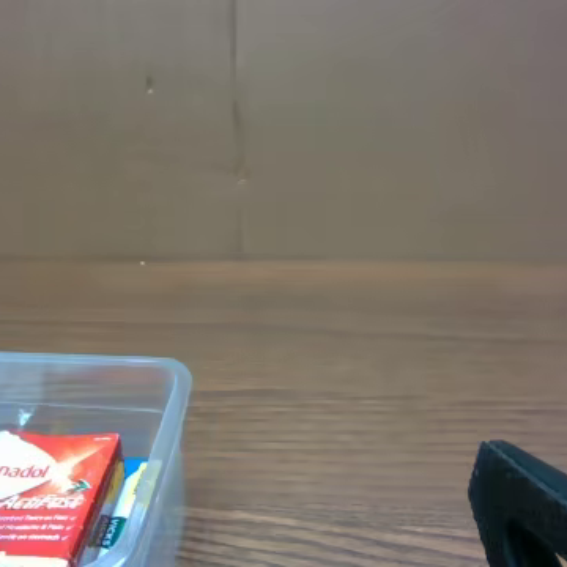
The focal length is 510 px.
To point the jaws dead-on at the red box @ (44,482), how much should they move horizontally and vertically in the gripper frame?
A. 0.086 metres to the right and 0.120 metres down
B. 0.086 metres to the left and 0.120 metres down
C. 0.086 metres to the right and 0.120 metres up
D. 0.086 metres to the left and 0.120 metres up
B
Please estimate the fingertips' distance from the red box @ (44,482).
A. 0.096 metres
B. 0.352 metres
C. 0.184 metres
C
